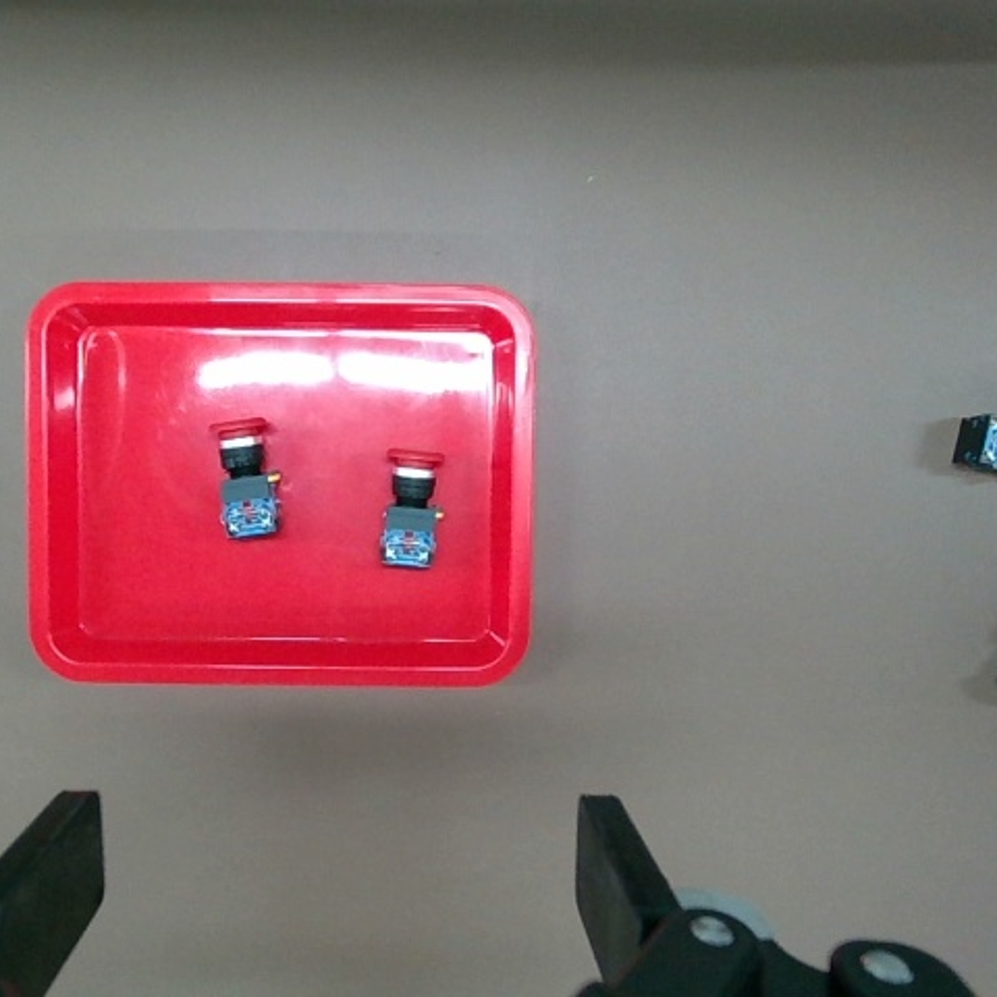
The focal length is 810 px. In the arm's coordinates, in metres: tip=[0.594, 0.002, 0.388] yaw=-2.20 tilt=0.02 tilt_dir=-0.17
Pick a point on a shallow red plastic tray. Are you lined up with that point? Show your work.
Shallow red plastic tray: pixel (356, 372)
Where the gripper would land: (382, 560)
Error right in the picture ≈ -0.016 m
Error up in the picture ≈ 0.126 m
Picture right, in the arm's axes = (cos(yaw), sin(yaw)) = (cos(-2.20), sin(-2.20)) = (-0.589, -0.808)
Picture up, in the arm's axes = (-sin(yaw), cos(yaw)) = (0.808, -0.589)
Move = error right · picture right + error up · picture up = -0.016 · (-0.589, -0.808) + 0.126 · (0.808, -0.589) = (0.111, -0.061) m
Target = tip + move = (0.594, 0.002) + (0.111, -0.061) = (0.705, -0.059) m
Distance to move = √(0.111² + (-0.061)²) = 0.127 m
Lined up (within 0.02 m)? 0.127 ≥ 0.02, so no
